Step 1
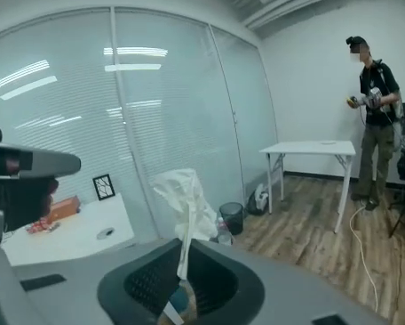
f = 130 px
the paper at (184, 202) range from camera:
11.0 centimeters
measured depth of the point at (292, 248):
87.7 centimeters
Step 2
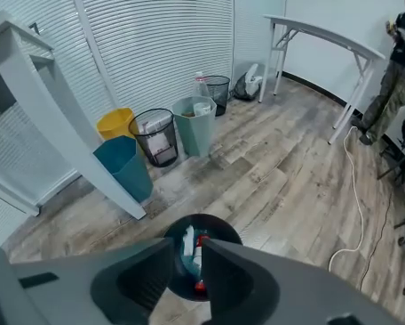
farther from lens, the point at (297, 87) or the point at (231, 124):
the point at (297, 87)
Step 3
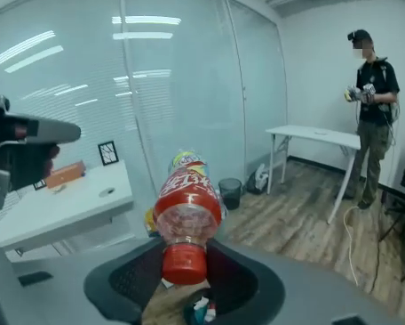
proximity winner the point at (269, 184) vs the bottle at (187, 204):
the bottle at (187, 204)
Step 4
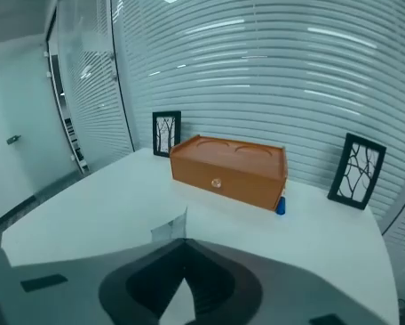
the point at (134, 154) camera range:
49.5 centimeters
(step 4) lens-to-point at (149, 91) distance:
43.7 centimeters
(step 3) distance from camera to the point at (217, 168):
137.5 centimeters
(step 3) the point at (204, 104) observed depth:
113.0 centimeters
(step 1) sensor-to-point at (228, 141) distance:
140.2 centimeters
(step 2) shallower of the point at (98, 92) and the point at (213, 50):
the point at (98, 92)
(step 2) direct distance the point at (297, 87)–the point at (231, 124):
151.6 centimeters
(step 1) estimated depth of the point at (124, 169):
81.2 centimeters
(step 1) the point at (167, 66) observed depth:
98.8 centimeters
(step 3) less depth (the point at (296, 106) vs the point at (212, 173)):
the point at (212, 173)
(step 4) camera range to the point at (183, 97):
39.0 centimeters
